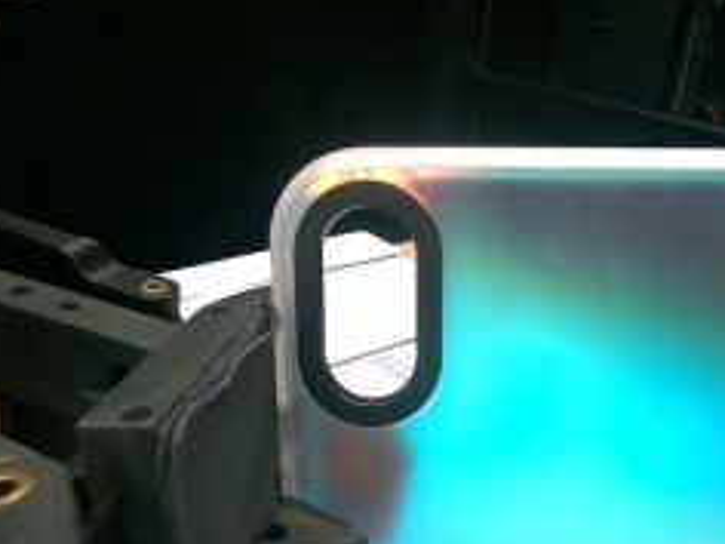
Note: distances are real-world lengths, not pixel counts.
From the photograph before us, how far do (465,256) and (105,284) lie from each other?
3.74 inches

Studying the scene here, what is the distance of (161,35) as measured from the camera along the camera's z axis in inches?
38.88

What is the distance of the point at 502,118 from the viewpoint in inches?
58.55

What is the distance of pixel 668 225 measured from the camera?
0.075 m

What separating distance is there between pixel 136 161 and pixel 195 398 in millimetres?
1025

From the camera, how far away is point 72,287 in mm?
153

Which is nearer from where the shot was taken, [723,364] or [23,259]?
[723,364]

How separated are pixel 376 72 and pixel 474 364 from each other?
123.5 cm

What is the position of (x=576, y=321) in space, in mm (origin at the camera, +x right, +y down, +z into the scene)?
(27, 6, 80)

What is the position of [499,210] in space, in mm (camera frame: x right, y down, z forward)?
(17, -8, 81)

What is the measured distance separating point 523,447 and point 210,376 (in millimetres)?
41

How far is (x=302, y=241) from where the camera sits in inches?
3.50

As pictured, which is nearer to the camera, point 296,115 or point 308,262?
point 308,262

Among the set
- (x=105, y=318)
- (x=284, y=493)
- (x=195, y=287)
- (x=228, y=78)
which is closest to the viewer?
(x=284, y=493)

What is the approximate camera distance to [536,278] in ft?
0.264

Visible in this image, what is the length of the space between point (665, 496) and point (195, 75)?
1.049m

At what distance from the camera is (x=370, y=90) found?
4.147 ft

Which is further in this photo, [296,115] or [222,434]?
[296,115]

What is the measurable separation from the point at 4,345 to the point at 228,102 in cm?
100.4

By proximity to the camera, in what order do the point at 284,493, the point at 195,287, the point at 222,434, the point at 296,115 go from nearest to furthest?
the point at 222,434
the point at 284,493
the point at 195,287
the point at 296,115

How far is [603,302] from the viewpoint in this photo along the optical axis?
0.258 feet

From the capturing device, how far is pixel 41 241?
0.501ft

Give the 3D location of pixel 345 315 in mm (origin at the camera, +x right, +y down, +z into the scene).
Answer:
(-10, 32, 496)
